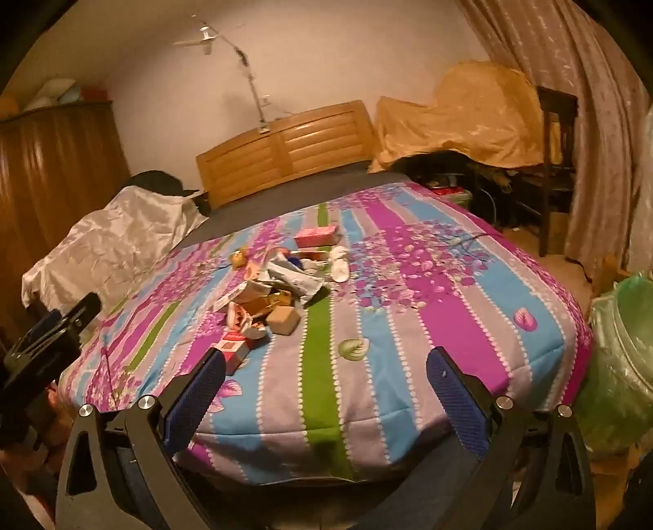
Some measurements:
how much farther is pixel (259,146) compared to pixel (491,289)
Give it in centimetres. 148
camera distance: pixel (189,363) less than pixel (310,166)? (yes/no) yes
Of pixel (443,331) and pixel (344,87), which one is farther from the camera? pixel (344,87)
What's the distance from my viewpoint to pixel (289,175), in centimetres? 196
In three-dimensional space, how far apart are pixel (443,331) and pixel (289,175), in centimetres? 193
